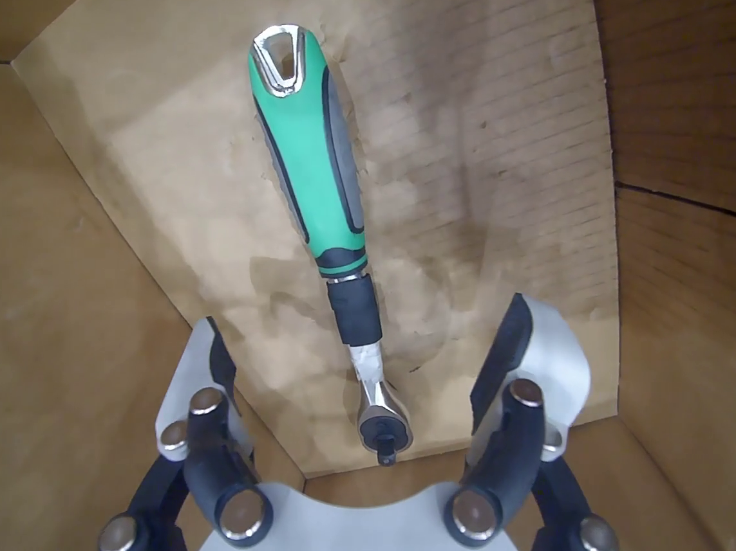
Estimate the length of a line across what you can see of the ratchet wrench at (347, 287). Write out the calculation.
Actual span ≈ 20.9 cm
Endpoints: (276, 25), (394, 459)
Span in pixels = sqrt((394 - 276)^2 + (459 - 25)^2) = 450 px
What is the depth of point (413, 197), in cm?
13.6
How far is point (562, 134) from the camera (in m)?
0.12
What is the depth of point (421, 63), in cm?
11.1
